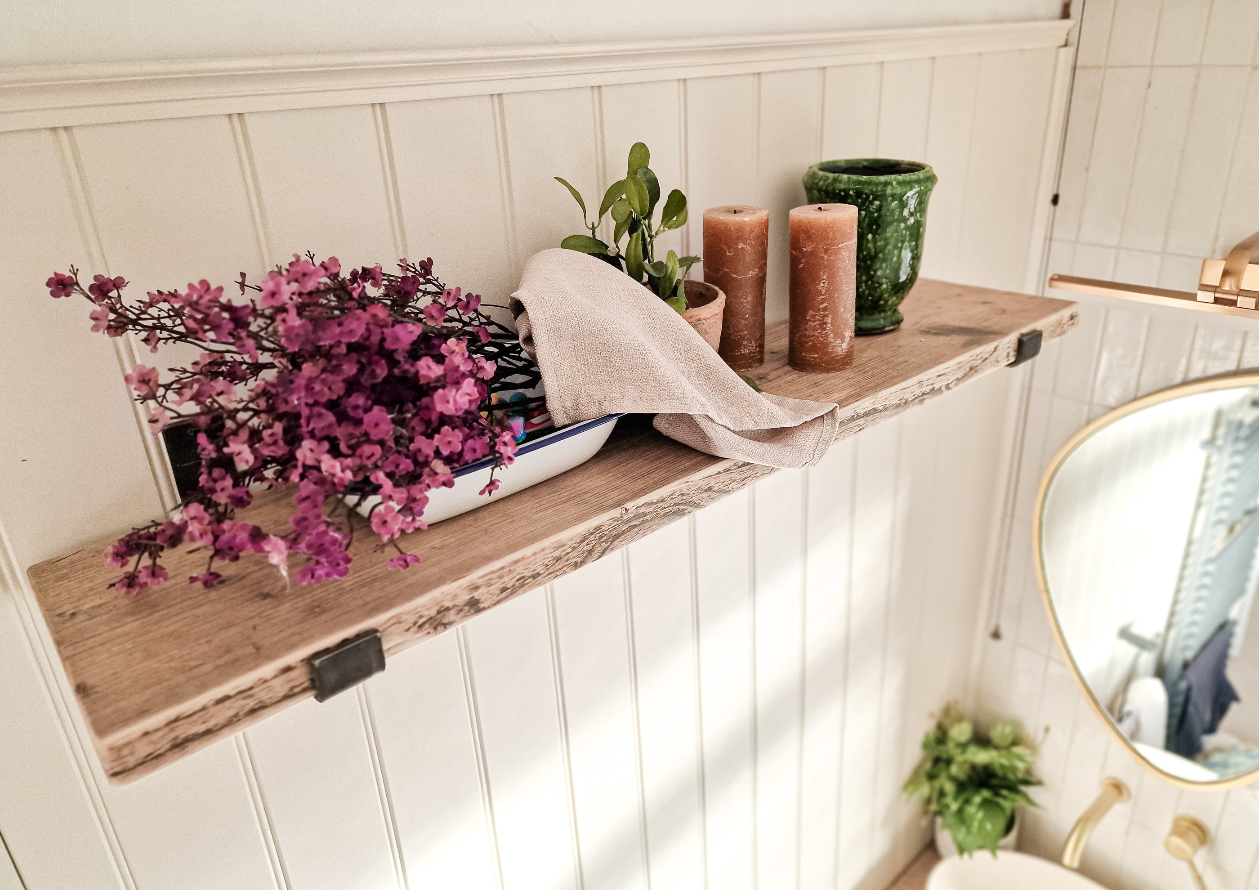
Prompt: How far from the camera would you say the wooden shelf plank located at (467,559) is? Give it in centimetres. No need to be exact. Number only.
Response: 72

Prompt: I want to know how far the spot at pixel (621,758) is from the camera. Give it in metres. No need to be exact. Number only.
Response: 1.21

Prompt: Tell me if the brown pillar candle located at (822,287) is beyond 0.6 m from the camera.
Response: yes

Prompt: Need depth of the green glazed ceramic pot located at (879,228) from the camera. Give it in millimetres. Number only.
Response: 1030

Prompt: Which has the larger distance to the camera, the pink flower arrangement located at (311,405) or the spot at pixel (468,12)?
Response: spot at pixel (468,12)

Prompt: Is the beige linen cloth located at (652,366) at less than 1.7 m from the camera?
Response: yes

